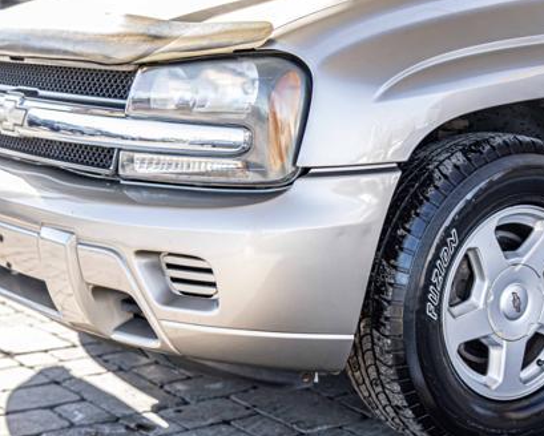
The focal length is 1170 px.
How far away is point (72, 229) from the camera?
115 inches

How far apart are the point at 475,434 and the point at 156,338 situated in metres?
0.88

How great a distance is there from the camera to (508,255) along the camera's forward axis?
3.14 m

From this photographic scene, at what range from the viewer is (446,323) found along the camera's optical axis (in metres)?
3.01

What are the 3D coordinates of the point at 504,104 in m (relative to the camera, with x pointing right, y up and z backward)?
(0.61, 0.30, -3.07)

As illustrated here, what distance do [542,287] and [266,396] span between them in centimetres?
99

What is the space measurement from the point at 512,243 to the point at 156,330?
40.8 inches

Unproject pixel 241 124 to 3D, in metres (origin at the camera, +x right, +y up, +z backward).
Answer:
(-0.07, 0.22, -2.78)

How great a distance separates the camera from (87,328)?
10.1 ft

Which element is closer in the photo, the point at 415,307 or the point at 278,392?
the point at 415,307

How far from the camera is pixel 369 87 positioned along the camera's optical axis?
2.78 m

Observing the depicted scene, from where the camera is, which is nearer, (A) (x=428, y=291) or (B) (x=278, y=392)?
(A) (x=428, y=291)

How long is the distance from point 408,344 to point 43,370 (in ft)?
5.04

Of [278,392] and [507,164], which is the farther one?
[278,392]

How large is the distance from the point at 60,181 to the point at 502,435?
4.43ft

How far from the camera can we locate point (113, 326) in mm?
3005

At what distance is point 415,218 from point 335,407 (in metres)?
0.92

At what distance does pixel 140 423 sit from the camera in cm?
346

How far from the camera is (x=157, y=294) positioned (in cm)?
282

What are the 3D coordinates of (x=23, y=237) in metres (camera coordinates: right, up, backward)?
(-0.65, -0.05, -3.08)

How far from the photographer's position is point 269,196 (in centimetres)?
274
